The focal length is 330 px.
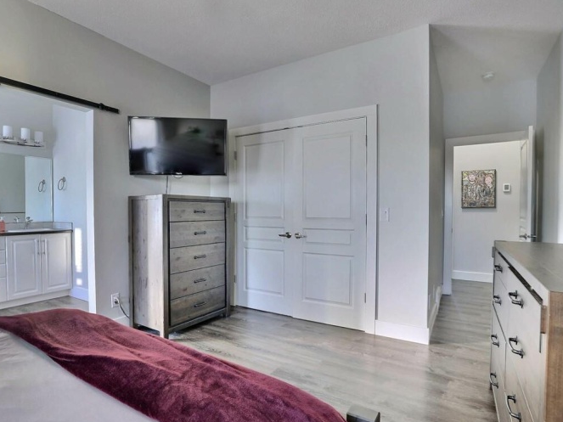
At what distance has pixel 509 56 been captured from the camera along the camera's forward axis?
3.47 meters

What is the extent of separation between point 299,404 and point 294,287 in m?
2.68

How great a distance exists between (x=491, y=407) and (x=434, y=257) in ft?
5.36

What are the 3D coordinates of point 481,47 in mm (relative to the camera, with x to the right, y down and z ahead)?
(1875, -1531, 3288)

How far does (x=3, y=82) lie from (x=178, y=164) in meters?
1.43

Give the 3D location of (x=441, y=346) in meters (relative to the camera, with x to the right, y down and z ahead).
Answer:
(1.31, 1.12, 2.77)

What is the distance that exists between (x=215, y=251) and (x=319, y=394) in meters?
1.82

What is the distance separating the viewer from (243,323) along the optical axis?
10.8 ft

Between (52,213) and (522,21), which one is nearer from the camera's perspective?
(522,21)

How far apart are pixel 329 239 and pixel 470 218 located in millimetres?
3468

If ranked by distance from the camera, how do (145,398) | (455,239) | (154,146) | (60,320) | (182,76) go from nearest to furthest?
(145,398) < (60,320) < (154,146) < (182,76) < (455,239)

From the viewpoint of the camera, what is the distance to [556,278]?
894 mm

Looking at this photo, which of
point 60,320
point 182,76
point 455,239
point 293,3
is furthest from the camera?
point 455,239

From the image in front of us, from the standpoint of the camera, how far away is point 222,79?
3.91m

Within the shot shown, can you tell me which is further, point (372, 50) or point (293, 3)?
point (372, 50)

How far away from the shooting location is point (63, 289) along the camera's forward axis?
4.03m

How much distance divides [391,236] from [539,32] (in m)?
2.12

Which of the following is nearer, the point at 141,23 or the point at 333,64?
the point at 141,23

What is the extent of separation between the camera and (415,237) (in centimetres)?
291

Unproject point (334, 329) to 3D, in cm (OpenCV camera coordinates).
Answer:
(50, 114, 317)

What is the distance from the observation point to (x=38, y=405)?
76cm

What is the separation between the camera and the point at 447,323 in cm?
336

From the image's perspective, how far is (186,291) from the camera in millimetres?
3004
